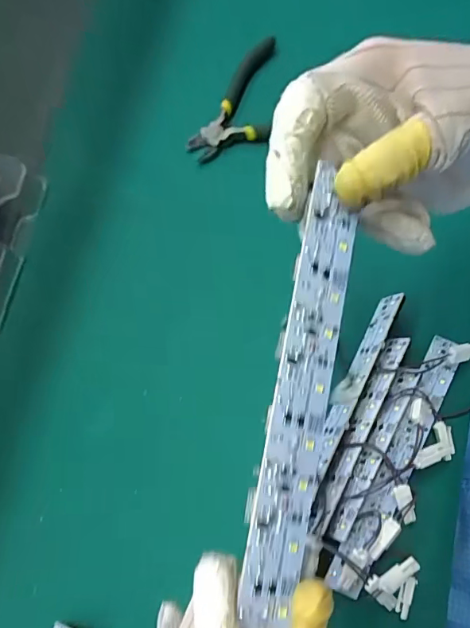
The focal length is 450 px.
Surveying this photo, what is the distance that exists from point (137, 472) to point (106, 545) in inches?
2.30

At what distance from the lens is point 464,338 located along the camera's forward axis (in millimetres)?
362

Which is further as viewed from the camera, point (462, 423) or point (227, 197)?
point (227, 197)

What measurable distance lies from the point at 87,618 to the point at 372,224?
30.2 cm

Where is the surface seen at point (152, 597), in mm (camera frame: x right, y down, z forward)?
(-61, 201, 293)

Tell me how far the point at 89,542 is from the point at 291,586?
0.23 m

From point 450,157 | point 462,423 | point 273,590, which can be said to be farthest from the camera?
point 462,423

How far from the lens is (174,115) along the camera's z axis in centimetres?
79.0

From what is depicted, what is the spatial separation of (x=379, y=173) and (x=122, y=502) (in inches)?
11.25

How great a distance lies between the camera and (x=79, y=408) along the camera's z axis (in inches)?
14.58

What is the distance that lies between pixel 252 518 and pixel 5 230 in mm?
334

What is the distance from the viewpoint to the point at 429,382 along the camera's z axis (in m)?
0.30

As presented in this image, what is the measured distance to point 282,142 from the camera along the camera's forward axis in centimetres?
21.1

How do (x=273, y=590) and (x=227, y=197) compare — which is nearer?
(x=273, y=590)

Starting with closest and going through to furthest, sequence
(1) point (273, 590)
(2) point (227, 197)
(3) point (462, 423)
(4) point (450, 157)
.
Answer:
(1) point (273, 590) < (4) point (450, 157) < (3) point (462, 423) < (2) point (227, 197)

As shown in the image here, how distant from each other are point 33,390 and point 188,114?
0.54 meters

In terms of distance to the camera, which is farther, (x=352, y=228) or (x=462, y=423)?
(x=462, y=423)

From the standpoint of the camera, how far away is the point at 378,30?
2.405 feet

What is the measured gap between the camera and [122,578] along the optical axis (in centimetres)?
30.6

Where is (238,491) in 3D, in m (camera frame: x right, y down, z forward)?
(0.003, 0.146, 0.349)

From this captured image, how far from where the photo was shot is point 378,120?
22.7 centimetres

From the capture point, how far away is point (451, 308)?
0.37 meters

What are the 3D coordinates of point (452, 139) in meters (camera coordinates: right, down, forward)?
(0.093, -0.068, 0.202)
